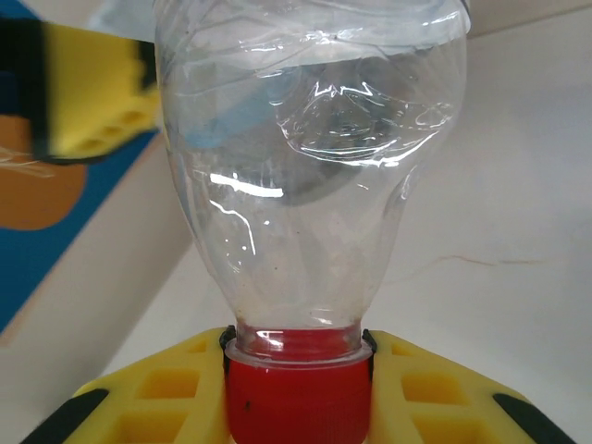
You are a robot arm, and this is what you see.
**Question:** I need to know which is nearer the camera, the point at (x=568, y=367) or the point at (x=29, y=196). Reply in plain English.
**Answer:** Weighing the point at (x=568, y=367) against the point at (x=29, y=196) for camera distance, the nearer is the point at (x=568, y=367).

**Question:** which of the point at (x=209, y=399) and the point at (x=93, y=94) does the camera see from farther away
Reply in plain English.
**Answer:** In this photo, of the point at (x=209, y=399) and the point at (x=93, y=94), the more distant one is the point at (x=93, y=94).

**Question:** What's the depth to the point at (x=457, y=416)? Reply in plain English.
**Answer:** The camera is separated from the point at (x=457, y=416) by 0.058 m.

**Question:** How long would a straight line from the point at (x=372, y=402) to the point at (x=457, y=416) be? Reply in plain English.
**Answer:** From the point at (x=372, y=402) to the point at (x=457, y=416) it is 0.015 m.

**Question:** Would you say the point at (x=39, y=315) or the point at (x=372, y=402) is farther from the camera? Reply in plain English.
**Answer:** Between the point at (x=39, y=315) and the point at (x=372, y=402), the one lying at greater depth is the point at (x=39, y=315).

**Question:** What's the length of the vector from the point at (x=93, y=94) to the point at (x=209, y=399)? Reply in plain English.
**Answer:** The point at (x=209, y=399) lies at a distance from the point at (x=93, y=94) of about 0.140 m.

